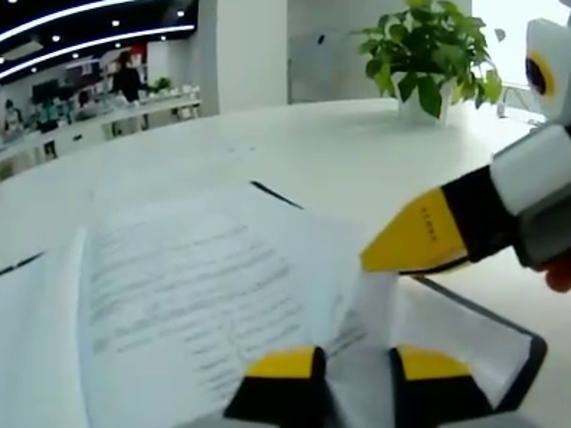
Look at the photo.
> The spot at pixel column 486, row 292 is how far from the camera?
roughly 14.6cm
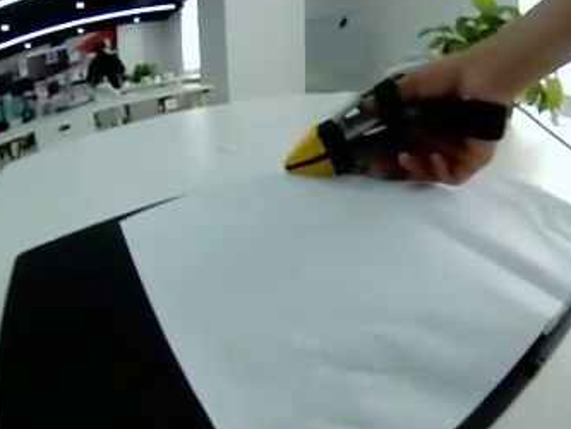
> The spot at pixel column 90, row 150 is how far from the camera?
roughly 66.6cm
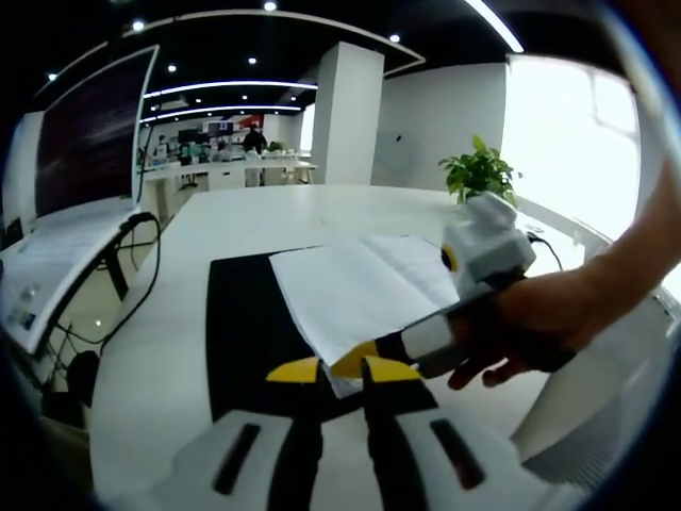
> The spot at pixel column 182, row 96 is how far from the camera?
roughly 353.8cm
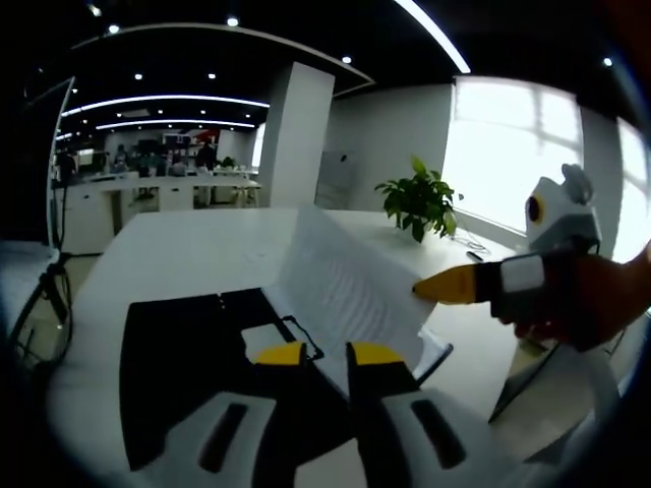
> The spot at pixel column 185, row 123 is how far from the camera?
roughly 488.9cm
